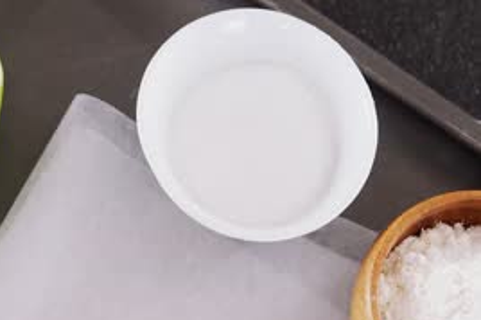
Prompt: Edge to edge, how wide is the white ceramic bowl located at column 275, row 51?
Response: 4.1 in

Prompt: Quick check: width of the bowl rim located at column 322, row 204?
Response: 4.1 in

